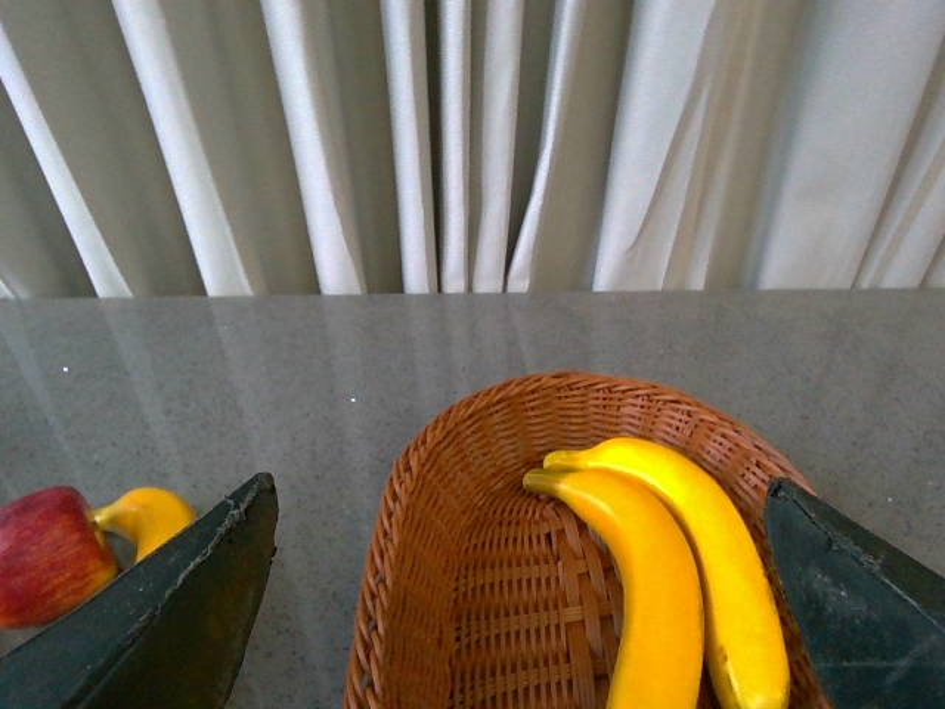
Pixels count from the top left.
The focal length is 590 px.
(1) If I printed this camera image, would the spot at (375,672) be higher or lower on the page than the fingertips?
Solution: Lower
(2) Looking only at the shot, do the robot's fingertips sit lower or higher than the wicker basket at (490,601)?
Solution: Higher
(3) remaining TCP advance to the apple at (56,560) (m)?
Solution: Approximately 0.138 m
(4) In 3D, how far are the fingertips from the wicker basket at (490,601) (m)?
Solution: Approximately 0.254 m
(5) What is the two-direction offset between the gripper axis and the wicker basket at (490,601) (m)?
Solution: Right 0.002 m and down 0.211 m
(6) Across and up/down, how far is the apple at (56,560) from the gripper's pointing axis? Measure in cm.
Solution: Left 23.0 cm and down 17.7 cm
